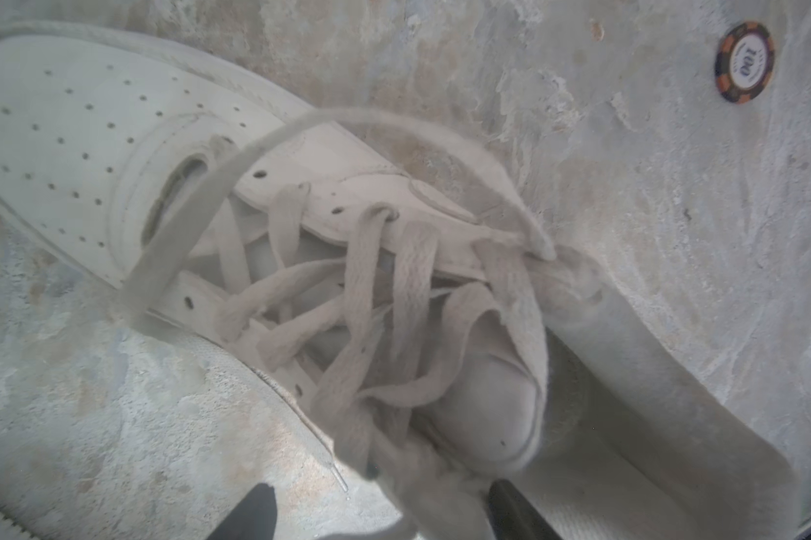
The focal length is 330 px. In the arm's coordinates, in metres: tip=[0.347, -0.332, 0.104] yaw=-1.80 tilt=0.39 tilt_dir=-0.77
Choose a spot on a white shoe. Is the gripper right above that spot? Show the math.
White shoe: at (77, 126)
Spot straight below the gripper: (348, 384)
Error right in the image ≈ -0.097 m
Error up in the image ≈ 0.107 m
Image right, in the arm's axes = (cos(yaw), sin(yaw)) = (cos(-1.80), sin(-1.80)) = (-0.227, -0.974)
Image up, in the arm's axes = (-sin(yaw), cos(yaw)) = (0.974, -0.227)
Move = error right * image right + error up * image up = -0.097 * (-0.227, -0.974) + 0.107 * (0.974, -0.227) = (0.126, 0.070) m
New position = tip + move = (0.347, -0.332) + (0.126, 0.070) = (0.473, -0.262) m
Distance to move = sqrt(0.126^2 + 0.070^2) = 0.144 m
Lined up (within 0.02 m)? 0.144 >= 0.02, so no
